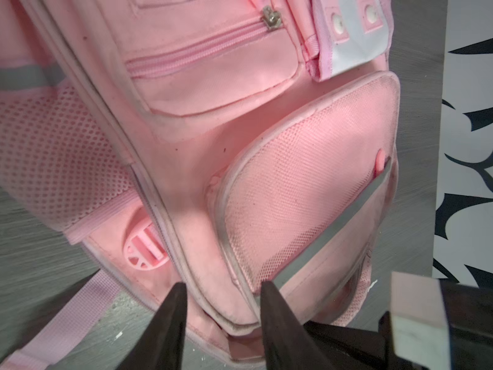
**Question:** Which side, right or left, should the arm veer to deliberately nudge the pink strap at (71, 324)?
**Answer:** Left

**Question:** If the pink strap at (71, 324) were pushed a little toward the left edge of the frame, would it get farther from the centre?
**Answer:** Yes

